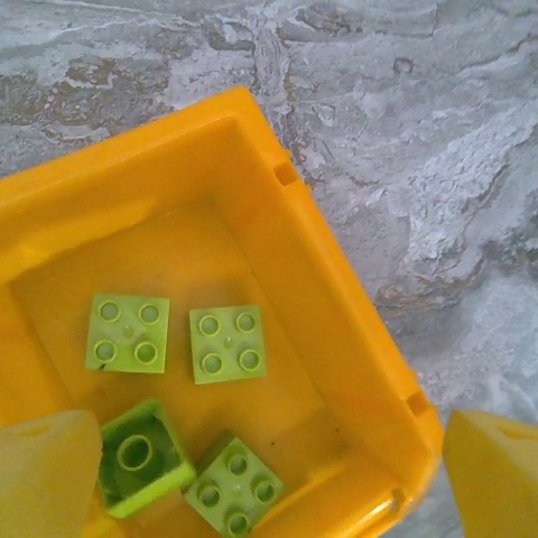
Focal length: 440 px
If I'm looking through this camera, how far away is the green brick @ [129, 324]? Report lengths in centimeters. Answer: 18.2 cm
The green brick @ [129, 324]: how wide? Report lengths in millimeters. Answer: 31 mm
